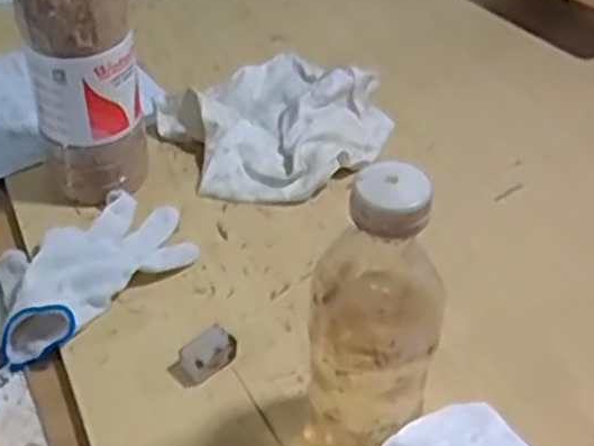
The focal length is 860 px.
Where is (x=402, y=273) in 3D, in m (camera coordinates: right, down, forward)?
(0.057, 0.027, 0.467)

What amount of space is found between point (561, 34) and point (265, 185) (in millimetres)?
444

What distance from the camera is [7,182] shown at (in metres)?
0.76

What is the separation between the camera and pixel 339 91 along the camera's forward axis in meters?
0.80

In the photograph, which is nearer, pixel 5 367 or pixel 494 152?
pixel 5 367

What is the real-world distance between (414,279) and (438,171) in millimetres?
334

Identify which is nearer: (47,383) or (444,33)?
(47,383)

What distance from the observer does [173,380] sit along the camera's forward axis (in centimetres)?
59.0

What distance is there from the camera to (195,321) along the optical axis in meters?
0.64

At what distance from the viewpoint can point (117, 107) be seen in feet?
2.22

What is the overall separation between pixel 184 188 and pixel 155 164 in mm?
43

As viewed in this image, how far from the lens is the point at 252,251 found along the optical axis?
695 mm

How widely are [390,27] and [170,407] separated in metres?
0.56

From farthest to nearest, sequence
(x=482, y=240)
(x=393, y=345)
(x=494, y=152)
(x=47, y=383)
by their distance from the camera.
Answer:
(x=494, y=152), (x=482, y=240), (x=47, y=383), (x=393, y=345)

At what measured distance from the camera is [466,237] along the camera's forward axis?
28.09 inches

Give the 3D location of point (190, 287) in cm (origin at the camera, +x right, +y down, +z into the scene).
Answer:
(-8.3, 5.0, 66.0)

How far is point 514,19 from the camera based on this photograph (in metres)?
1.03

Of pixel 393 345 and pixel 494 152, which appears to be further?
pixel 494 152

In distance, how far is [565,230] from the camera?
0.72 metres

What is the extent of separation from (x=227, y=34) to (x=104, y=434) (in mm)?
544

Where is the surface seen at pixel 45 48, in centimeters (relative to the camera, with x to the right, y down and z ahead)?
(-18.9, -13.1, 63.6)

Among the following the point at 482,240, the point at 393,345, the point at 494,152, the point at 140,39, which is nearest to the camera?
the point at 393,345

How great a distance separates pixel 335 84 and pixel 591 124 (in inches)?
9.89
